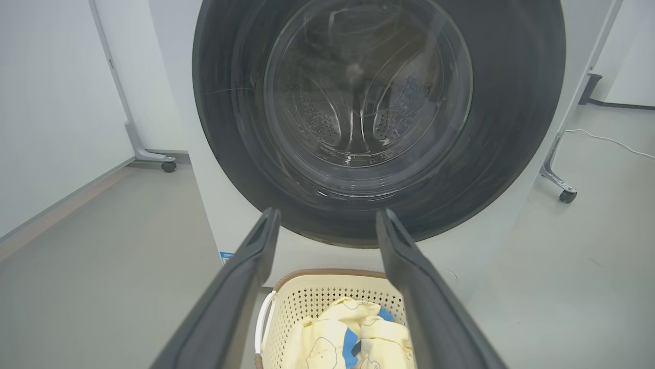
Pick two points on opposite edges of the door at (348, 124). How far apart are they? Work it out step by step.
True size ≈ 47.8 cm
Edges: (201, 124), (550, 124)
Size in the image = 550 - 201 = 349 px
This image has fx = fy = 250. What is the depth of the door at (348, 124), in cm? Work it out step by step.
Distance from the camera = focal length × true size / size in the image = 250 × 47.8 / 349 = 34.2 cm
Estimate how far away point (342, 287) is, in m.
0.522
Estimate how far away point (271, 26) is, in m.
0.330
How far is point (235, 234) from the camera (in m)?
0.517
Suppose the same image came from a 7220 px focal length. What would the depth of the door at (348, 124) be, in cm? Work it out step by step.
Distance from the camera = focal length × true size / size in the image = 7220 × 47.8 / 349 = 988.9 cm
